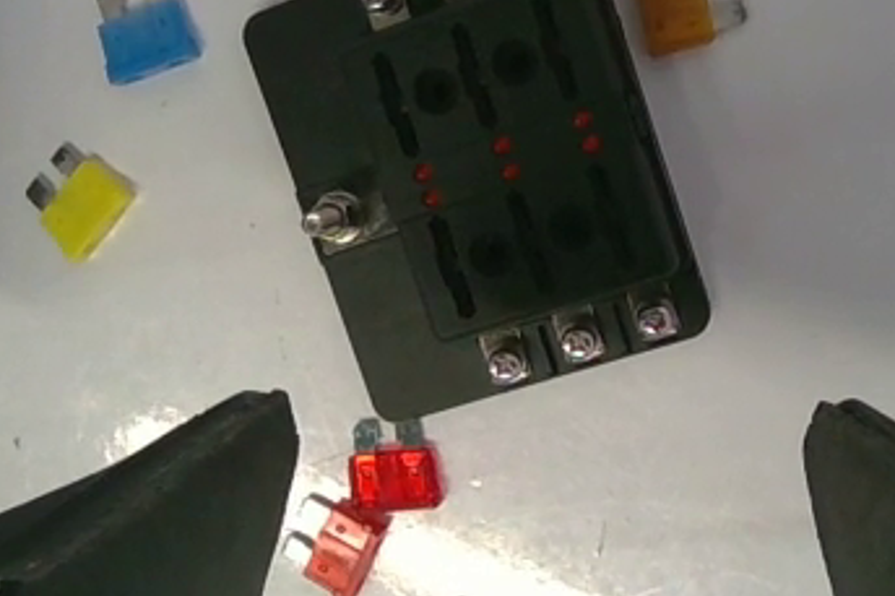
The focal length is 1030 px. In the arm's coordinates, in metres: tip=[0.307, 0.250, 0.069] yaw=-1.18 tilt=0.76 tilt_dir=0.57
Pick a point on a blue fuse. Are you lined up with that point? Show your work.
Blue fuse: pixel (149, 40)
Where the gripper would land if it went straight down: (583, 357)
Gap right in the image ≈ -0.088 m
Gap up in the image ≈ 0.061 m
Image right, in the arm's axes = (cos(yaw), sin(yaw)) = (cos(-1.18), sin(-1.18)) = (0.381, -0.925)
Image up, in the arm's axes = (-sin(yaw), cos(yaw)) = (0.925, 0.381)
Move = gap right * image right + gap up * image up = -0.088 * (0.381, -0.925) + 0.061 * (0.925, 0.381) = (0.023, 0.105) m
New position = tip + move = (0.307, 0.250) + (0.023, 0.105) = (0.330, 0.355) m
Length of the move = sqrt(0.023^2 + 0.105^2) = 0.107 m
Lined up (within 0.02 m)? 0.107 >= 0.02, so no
